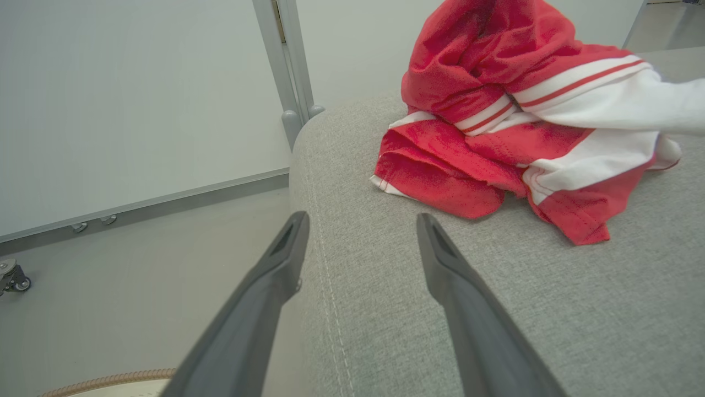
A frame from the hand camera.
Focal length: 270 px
Looking at this photo, what's the depth of point (x=364, y=330)?
[a] 9.7 centimeters [b] 5.5 centimeters [c] 30.6 centimeters [d] 17.2 centimeters
[d]
How far are point (x=364, y=330) and point (x=271, y=59) from each other?
[a] 181.5 centimeters [b] 58.5 centimeters [c] 319.8 centimeters [d] 103.0 centimeters
[b]
Need the closer of point (x=278, y=190) and point (x=440, y=190) to the camera.
[a] point (x=440, y=190) [b] point (x=278, y=190)
[a]
the depth at point (x=613, y=293)?
[a] 6.8 centimeters [b] 14.7 centimeters
[b]
Tell me the distance between the camera and point (x=271, y=59).
[a] 38.7 centimeters [b] 86.3 centimeters [c] 57.8 centimeters
[c]
Find the depth of point (x=202, y=289).
[a] 97.4 centimeters [b] 58.7 centimeters [c] 161.7 centimeters [d] 268.4 centimeters
[b]
